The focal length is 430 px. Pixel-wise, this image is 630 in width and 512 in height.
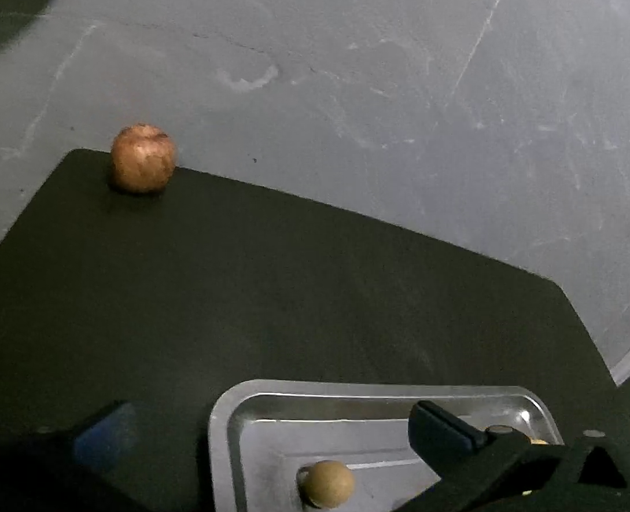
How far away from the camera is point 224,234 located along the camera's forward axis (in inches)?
14.95

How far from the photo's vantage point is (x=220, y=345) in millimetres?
286

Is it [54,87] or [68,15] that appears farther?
[54,87]

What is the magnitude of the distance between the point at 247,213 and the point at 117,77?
0.195 m

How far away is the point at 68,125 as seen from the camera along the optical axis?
0.389 metres

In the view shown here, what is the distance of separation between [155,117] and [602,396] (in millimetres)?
617

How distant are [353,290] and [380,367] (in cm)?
8.5

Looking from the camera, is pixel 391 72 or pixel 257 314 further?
pixel 391 72

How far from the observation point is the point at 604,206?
1.801 feet

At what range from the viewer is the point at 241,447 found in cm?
22.6

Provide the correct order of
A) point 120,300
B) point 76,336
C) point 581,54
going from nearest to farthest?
1. point 76,336
2. point 120,300
3. point 581,54

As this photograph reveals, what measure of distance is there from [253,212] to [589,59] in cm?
44.5

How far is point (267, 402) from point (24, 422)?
5.78 inches

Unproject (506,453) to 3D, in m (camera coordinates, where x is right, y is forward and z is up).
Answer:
(0.044, 0.082, -0.043)

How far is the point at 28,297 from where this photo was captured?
0.247 metres

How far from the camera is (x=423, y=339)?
14.81 inches

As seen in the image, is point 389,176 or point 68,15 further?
point 389,176

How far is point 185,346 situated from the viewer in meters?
0.273

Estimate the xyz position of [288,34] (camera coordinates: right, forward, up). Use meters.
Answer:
(-0.020, 0.372, 0.213)

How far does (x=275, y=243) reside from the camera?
39.7 centimetres

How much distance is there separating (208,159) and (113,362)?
0.267m

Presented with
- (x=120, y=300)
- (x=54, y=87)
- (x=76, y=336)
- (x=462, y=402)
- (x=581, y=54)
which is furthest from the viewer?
(x=581, y=54)

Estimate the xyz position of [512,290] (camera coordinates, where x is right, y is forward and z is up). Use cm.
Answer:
(26.1, 52.3, -4.0)
